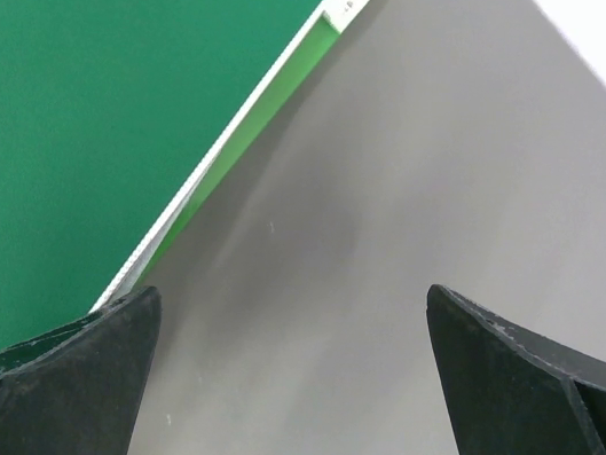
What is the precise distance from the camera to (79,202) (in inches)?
6.18

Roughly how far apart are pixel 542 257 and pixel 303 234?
133 mm

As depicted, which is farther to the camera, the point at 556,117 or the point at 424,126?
the point at 556,117

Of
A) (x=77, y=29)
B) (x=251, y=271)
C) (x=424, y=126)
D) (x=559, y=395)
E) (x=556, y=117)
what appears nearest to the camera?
(x=559, y=395)

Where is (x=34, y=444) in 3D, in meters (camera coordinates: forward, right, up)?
(0.079, -0.048, -0.039)

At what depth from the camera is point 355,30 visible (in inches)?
7.53

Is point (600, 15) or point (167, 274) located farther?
point (600, 15)

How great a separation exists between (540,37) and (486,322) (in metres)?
0.179

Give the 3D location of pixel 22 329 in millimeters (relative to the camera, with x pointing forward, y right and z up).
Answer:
(153, -97, -35)

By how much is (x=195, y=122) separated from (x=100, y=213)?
48mm

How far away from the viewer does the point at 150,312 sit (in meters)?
0.141

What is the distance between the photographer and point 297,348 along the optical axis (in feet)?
0.635

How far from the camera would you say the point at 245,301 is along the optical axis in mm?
185

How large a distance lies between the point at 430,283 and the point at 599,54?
144mm

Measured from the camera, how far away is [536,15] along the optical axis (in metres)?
0.220

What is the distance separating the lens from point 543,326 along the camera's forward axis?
237mm

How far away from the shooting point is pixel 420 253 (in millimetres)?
209

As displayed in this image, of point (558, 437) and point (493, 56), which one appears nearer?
point (558, 437)

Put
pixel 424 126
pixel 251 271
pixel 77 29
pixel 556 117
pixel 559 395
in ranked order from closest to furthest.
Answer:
pixel 559 395, pixel 77 29, pixel 251 271, pixel 424 126, pixel 556 117

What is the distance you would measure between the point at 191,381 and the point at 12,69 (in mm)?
130

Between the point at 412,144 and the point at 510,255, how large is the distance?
7.9cm

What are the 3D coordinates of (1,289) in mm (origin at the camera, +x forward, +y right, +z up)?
(151, -103, -21)

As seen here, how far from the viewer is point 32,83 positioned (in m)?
0.151
